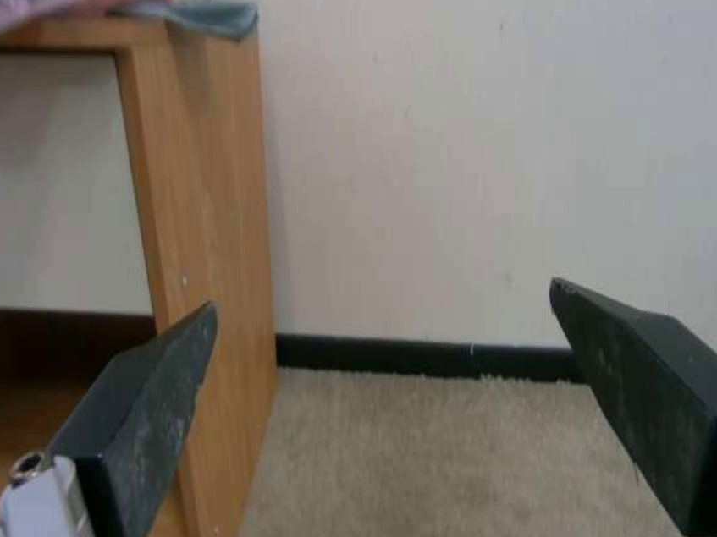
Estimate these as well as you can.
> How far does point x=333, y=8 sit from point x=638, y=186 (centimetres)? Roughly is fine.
It's about 50cm.
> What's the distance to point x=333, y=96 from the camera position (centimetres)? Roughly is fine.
Looks like 60cm.
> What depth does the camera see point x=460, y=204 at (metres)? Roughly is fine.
0.65m.
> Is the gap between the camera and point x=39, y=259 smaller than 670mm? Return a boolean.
true
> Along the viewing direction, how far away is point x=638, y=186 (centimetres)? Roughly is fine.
Roughly 63cm.
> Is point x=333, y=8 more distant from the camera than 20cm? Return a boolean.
true
